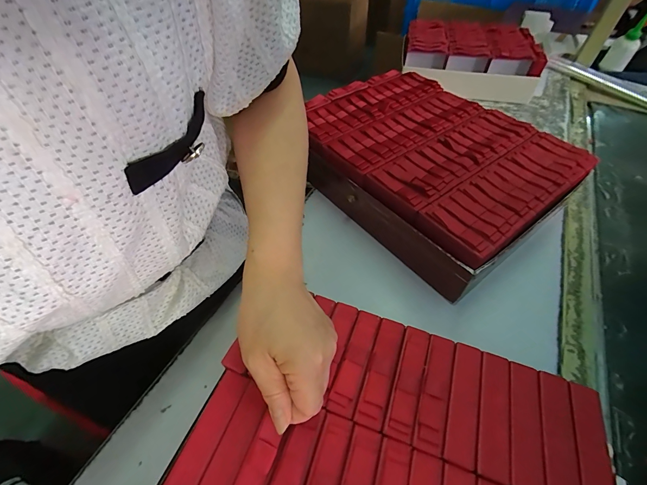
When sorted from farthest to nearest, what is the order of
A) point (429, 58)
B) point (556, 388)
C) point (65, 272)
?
point (429, 58)
point (556, 388)
point (65, 272)

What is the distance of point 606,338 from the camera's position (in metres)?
0.38

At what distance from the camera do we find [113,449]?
300 millimetres

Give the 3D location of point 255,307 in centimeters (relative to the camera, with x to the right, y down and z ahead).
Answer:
(-4.8, 4.5, 21.7)

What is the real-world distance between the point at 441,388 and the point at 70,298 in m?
0.26

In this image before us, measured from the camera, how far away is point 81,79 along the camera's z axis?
0.13 meters

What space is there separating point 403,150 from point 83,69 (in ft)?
1.30

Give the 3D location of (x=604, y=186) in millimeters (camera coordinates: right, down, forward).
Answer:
(495, -98, 547)

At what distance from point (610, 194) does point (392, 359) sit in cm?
54.4

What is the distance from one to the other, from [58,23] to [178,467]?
25.8 centimetres

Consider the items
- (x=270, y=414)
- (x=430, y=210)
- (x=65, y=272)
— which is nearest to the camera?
(x=65, y=272)

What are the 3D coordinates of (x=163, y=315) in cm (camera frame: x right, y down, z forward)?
(-15.3, 7.0, 29.7)

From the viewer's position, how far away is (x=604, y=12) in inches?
35.93

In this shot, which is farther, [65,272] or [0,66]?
[65,272]

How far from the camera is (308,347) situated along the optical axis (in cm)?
20.5

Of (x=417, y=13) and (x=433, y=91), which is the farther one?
(x=417, y=13)

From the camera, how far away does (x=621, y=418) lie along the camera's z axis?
1.044 ft

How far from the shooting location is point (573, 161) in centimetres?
42.6

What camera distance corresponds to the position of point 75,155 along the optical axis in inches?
5.61

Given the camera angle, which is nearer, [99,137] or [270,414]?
[99,137]

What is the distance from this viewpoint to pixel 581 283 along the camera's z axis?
1.384ft

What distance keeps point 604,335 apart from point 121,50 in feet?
1.76

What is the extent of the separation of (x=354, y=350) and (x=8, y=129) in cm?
24.9
